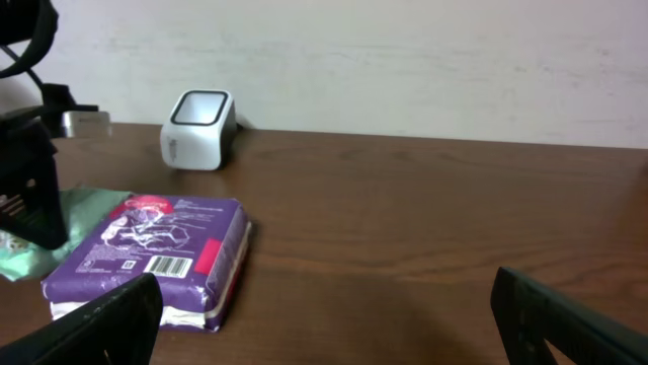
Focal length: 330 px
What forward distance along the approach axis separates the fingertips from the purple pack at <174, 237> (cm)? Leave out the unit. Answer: 15.2
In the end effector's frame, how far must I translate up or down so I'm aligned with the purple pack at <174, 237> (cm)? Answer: down by 8.2
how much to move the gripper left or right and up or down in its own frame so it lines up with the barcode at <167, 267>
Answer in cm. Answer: left by 11.4, down by 8.7
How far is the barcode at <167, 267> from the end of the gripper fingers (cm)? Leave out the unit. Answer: 18.8
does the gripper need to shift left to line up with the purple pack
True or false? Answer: True
